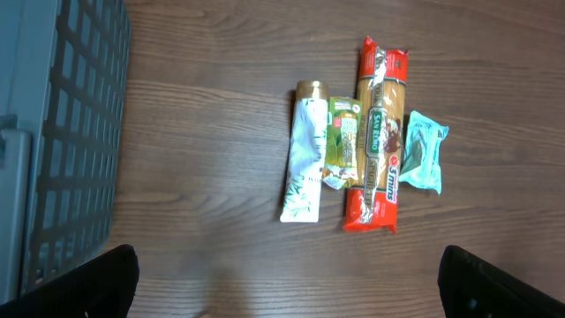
Is the teal packet seen at <420, 172> less than 0.3 metres from the gripper's fingertips? (Y/N)
N.
how far ahead of the gripper tips is the green packet seen at <340, 176> along its axis
Answer in a sentence.
The along-axis distance from the fingertips to the green packet seen at <340, 176> works out to 0.303 metres.
How should I move, left or right, to get my gripper in line with the green packet seen at <340, 176>? Answer in a sentence.
The lateral correction needed for the green packet seen at <340, 176> is to the right.
